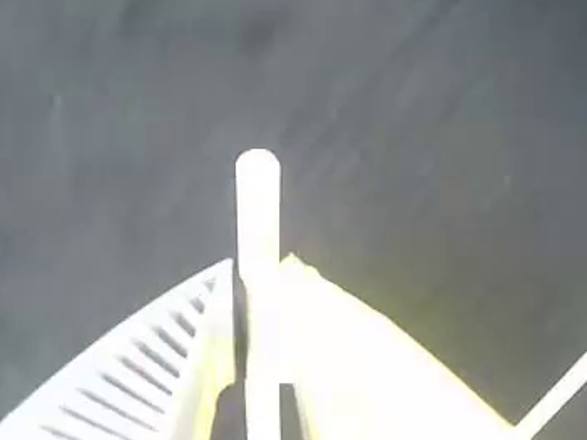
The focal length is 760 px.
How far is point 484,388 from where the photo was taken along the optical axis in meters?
0.26

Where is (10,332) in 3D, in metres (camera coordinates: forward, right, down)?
(0.223, -0.082, 0.032)

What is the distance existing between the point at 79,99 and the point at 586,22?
18.2cm

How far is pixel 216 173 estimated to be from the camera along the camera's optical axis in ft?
0.79

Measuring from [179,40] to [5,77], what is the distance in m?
0.05

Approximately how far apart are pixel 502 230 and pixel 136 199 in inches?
4.89

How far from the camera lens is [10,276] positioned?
22.4cm

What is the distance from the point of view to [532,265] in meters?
0.27

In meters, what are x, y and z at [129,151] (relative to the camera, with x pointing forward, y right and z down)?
(0.234, -0.051, -0.021)

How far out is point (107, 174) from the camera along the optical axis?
23.2cm

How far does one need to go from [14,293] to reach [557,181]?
0.604 feet

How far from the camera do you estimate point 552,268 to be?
0.27 meters

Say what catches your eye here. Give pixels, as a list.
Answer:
- wooden chopstick (258, 201)

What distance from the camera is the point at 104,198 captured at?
23.2 cm

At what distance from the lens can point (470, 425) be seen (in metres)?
0.09
